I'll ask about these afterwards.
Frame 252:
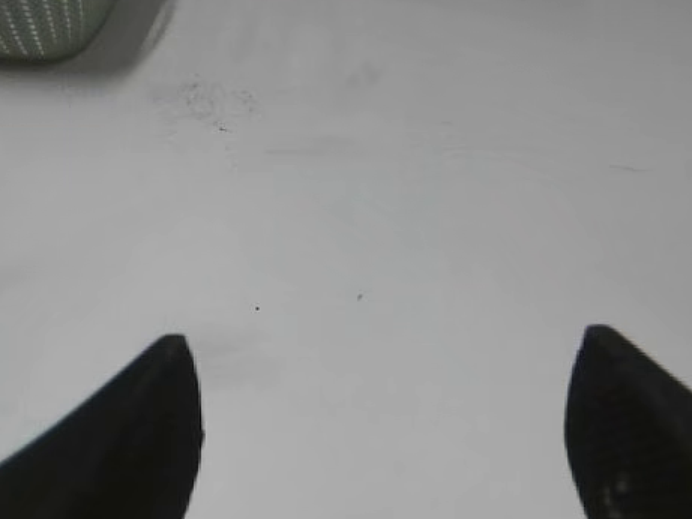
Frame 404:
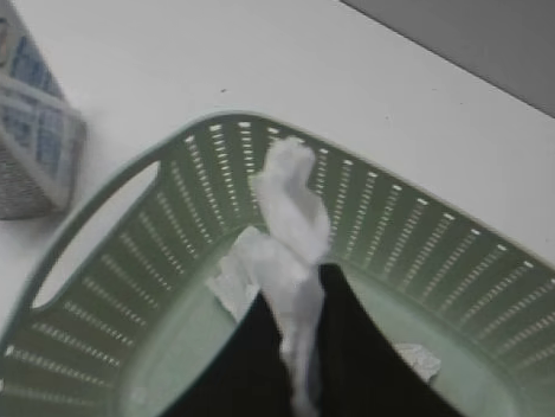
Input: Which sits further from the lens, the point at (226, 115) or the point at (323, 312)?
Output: point at (226, 115)
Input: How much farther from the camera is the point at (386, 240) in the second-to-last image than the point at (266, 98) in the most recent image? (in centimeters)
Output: 6.1
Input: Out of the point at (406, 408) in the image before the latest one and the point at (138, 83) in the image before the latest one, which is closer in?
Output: point at (406, 408) in the image before the latest one
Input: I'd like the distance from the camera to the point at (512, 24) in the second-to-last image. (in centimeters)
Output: 52.3
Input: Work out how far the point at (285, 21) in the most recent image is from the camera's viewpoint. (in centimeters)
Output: 36.4
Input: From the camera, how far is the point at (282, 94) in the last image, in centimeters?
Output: 34.0
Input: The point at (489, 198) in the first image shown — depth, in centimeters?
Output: 42.1
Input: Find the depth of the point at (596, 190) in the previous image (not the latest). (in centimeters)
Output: 42.7
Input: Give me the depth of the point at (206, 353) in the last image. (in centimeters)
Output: 27.1
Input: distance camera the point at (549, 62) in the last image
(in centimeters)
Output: 29.7
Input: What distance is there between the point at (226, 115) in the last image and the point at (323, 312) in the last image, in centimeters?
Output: 14.2
